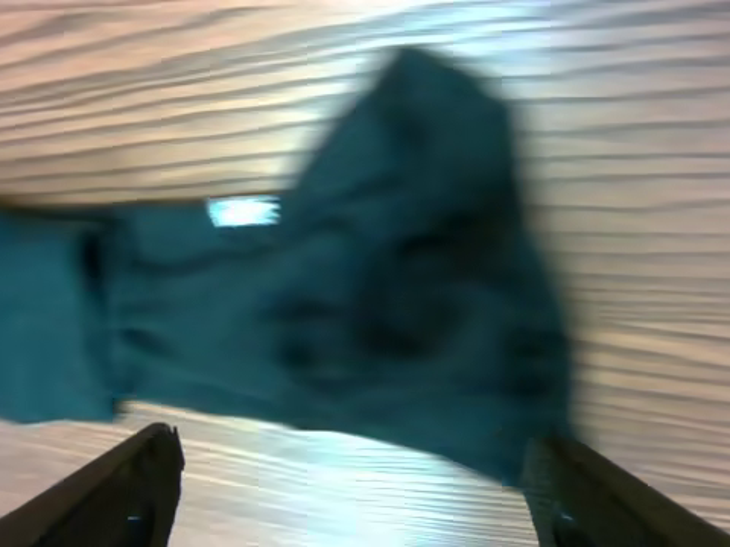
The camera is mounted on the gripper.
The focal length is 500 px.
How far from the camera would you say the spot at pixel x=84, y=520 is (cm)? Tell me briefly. The spot at pixel x=84, y=520 lies at roughly 6.4 centimeters from the camera.
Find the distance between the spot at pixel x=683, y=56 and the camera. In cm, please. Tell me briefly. From the lens, the spot at pixel x=683, y=56 is about 17.3 centimeters away.
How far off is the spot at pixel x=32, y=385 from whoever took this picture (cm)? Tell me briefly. In camera coordinates, the spot at pixel x=32, y=385 has a depth of 23.9 centimeters.
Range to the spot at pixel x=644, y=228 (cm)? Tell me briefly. Relative to the camera, the spot at pixel x=644, y=228 sits at a depth of 19.1 centimeters.
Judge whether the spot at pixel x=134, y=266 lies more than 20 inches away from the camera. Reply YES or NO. NO
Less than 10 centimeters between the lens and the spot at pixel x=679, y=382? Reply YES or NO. NO
